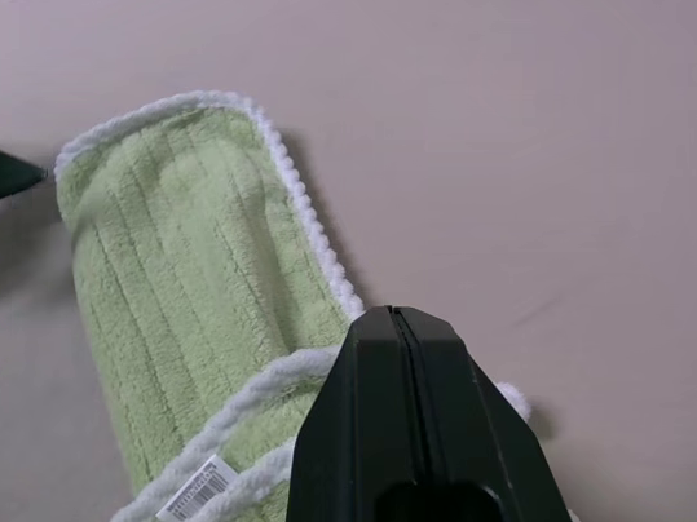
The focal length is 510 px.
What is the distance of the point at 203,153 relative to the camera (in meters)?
0.247

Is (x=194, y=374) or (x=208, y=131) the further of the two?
(x=208, y=131)

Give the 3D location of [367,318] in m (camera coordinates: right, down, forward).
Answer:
(0.003, 0.010, 0.087)

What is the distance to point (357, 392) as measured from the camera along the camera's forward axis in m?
0.066

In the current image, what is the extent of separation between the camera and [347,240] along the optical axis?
0.216m

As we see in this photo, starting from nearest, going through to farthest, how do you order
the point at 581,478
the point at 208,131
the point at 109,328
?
the point at 581,478 < the point at 109,328 < the point at 208,131

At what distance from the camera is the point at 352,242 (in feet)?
0.708

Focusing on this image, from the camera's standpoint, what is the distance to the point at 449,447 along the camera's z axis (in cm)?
6.1

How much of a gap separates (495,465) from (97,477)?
0.554ft

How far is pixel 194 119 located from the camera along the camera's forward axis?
26.4 centimetres

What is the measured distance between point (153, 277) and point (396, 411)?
170 mm

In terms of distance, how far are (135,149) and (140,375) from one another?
123mm

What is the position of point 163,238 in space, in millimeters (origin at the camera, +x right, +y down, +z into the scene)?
(-81, -10, 221)

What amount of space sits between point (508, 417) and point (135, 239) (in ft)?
0.645

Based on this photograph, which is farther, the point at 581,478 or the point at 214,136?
the point at 214,136

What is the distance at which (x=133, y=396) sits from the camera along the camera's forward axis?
0.180 m

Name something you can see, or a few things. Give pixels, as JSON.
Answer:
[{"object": "small tag", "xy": [194, 490]}]

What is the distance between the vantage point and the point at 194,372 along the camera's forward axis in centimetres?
17.9
